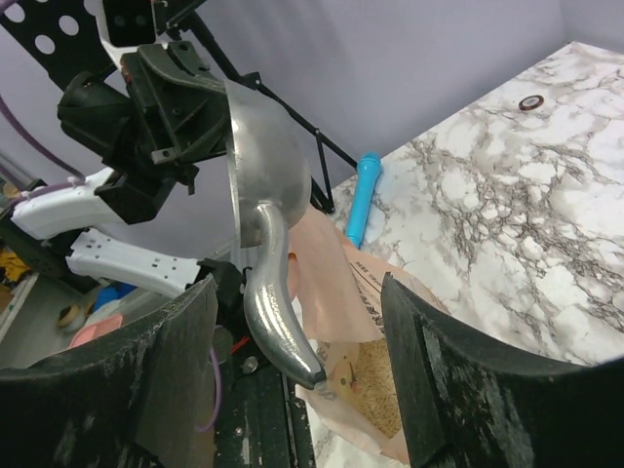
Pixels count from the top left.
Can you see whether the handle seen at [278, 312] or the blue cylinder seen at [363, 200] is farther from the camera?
The blue cylinder.

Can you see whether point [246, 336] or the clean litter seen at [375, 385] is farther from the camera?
Point [246, 336].

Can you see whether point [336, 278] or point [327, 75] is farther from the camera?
Point [327, 75].

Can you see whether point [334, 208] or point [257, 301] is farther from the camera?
Point [334, 208].

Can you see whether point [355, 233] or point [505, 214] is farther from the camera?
Point [355, 233].

